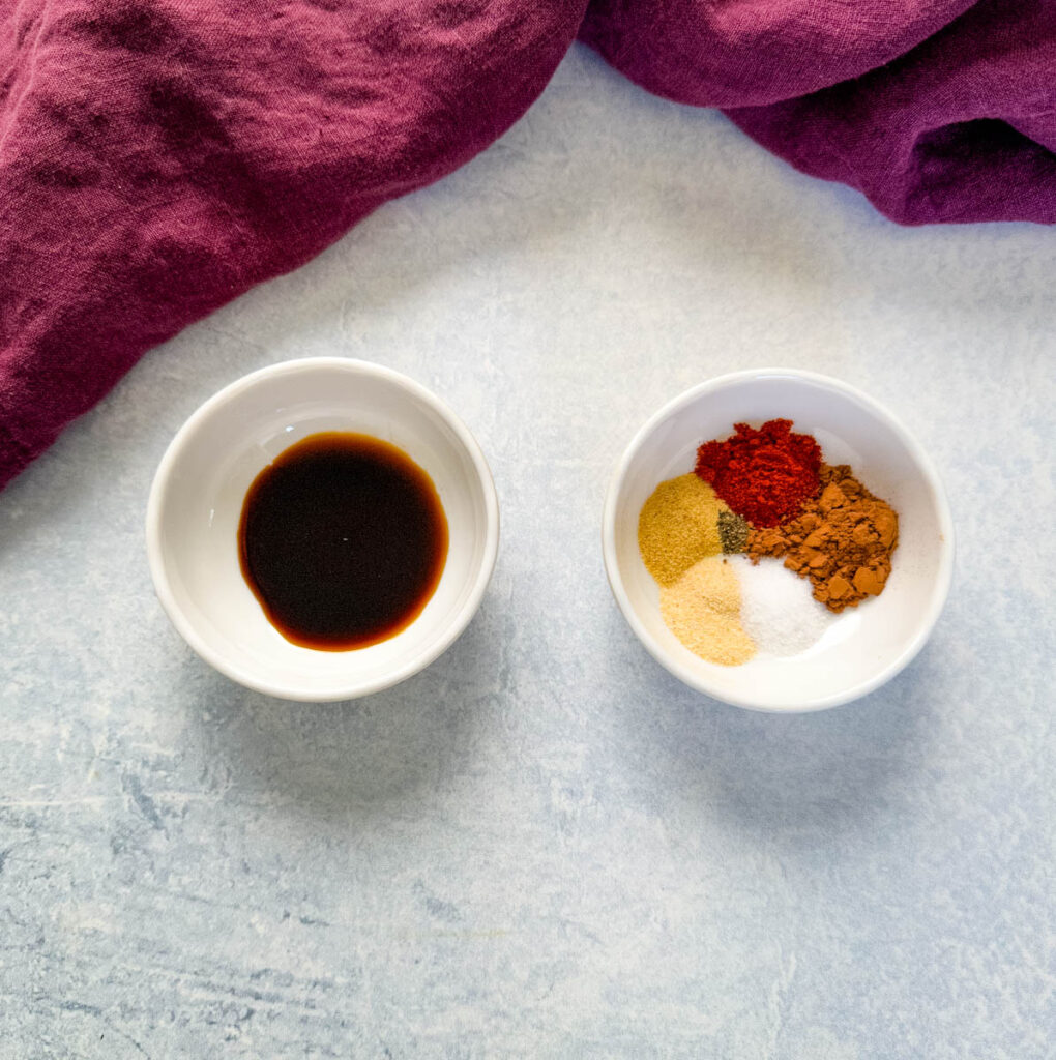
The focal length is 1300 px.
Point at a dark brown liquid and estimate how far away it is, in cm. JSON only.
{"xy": [343, 541], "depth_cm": 34.4}
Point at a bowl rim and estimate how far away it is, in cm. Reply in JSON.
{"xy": [916, 457], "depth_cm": 32.9}
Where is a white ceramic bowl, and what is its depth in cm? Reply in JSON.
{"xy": [226, 481], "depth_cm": 34.4}
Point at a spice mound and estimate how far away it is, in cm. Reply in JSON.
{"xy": [759, 526], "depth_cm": 34.1}
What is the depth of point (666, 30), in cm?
34.5
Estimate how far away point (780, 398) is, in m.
0.34
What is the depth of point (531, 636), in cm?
35.6
